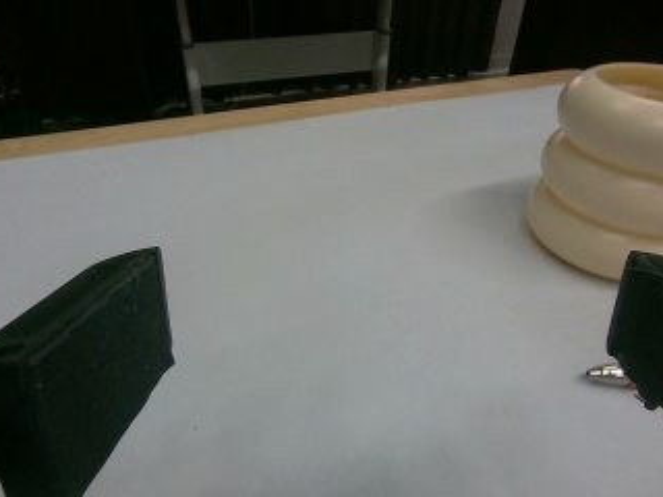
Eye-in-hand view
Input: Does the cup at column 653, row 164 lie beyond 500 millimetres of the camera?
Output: no
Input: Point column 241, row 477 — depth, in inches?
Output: 6.5 inches
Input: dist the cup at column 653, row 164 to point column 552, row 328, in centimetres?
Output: 9.2 centimetres
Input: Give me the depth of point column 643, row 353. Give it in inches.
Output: 3.0 inches
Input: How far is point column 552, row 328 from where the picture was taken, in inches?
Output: 8.8 inches
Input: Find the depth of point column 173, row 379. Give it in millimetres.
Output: 199 millimetres
